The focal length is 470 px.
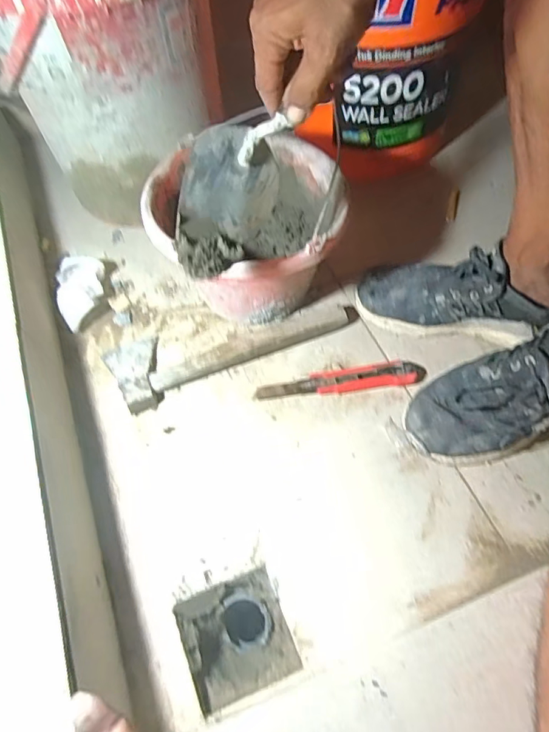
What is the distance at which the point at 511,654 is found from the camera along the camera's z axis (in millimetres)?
347

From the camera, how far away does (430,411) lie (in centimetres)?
53.8

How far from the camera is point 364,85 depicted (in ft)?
2.146

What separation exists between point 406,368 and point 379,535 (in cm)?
20.6

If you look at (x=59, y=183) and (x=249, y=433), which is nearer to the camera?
(x=249, y=433)

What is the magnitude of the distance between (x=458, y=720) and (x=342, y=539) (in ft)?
0.667

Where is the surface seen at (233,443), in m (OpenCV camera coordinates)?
(-0.050, 0.095, 0.576)

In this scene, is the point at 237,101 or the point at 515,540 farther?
the point at 237,101

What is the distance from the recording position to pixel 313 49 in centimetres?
33.0

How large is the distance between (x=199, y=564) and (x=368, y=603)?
17.9cm

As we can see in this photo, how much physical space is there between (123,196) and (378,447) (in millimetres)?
530

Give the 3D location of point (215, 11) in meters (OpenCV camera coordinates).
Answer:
(-0.114, -0.691, 0.925)

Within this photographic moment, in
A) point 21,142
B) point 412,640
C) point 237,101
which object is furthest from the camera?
point 237,101

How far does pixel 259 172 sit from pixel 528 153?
0.913ft

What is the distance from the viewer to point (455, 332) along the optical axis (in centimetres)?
62.4

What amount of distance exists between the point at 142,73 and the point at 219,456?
0.471 metres

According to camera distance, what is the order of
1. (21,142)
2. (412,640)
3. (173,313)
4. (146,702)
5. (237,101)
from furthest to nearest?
(237,101) → (21,142) → (173,313) → (146,702) → (412,640)

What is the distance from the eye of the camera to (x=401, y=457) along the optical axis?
1.794 feet

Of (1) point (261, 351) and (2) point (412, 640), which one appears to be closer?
(2) point (412, 640)

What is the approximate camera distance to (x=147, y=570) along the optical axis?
50.4cm

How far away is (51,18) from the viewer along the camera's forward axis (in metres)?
0.497

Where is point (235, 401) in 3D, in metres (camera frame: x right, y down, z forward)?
(-0.049, 0.045, 0.605)

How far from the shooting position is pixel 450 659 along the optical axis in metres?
0.350
